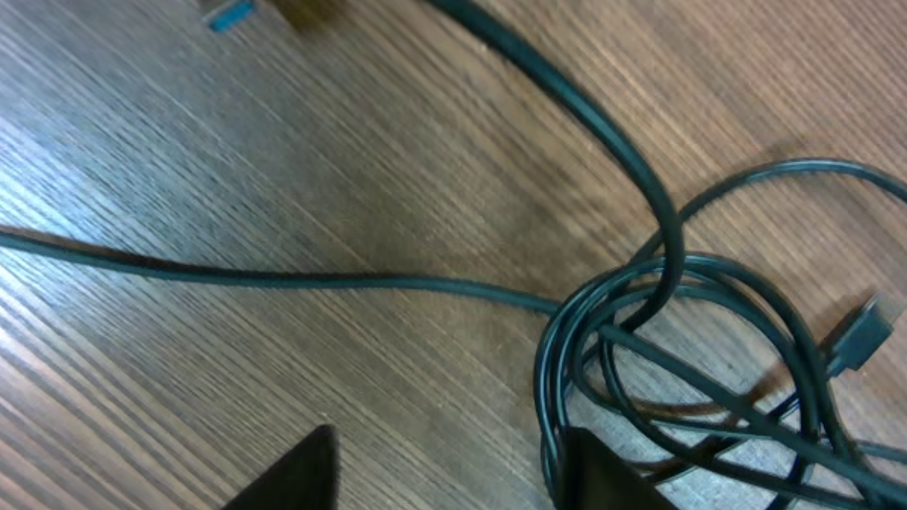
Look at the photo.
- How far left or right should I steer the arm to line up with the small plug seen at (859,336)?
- 11.4 cm to the right
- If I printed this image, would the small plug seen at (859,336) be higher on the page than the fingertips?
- yes
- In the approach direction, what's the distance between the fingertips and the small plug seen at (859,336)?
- 4.7 cm
